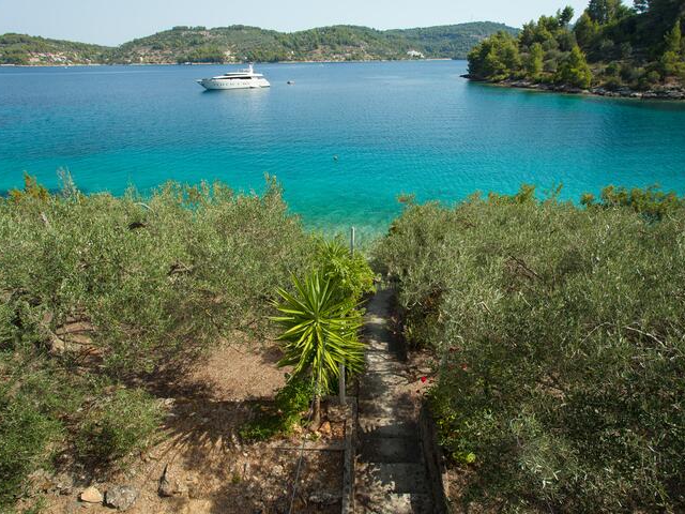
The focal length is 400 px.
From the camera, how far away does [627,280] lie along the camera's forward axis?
30.8ft

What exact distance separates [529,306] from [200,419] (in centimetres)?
1131

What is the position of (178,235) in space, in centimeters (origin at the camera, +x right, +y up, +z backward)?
(-603, 81, -1477)

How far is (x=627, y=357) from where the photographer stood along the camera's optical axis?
6.97 meters

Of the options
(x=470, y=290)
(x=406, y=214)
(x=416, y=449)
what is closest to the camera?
(x=470, y=290)

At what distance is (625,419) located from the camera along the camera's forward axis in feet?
21.5

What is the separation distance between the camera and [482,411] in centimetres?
820

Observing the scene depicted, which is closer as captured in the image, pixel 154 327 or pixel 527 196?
pixel 154 327

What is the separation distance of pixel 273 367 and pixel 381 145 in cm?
5427

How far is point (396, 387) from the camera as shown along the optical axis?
613 inches

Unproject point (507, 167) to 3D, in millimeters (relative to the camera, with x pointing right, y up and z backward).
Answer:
(22047, 11906, -51847)

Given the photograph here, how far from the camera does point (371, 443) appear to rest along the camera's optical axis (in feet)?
43.5

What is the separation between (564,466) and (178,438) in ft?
37.6

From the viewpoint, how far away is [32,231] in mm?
12668

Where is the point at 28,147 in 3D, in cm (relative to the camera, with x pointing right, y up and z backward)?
(-4875, 1708, -6311)

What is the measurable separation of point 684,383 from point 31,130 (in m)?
96.2

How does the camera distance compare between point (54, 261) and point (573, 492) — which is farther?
point (54, 261)

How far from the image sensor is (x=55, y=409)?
36.3 feet

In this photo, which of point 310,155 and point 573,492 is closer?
point 573,492

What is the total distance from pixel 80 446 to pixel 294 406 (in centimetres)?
628

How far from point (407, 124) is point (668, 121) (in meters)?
47.5

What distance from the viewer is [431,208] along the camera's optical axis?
2071 cm

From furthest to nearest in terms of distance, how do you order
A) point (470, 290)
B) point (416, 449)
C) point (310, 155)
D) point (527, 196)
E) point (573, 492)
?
point (310, 155) → point (527, 196) → point (416, 449) → point (470, 290) → point (573, 492)
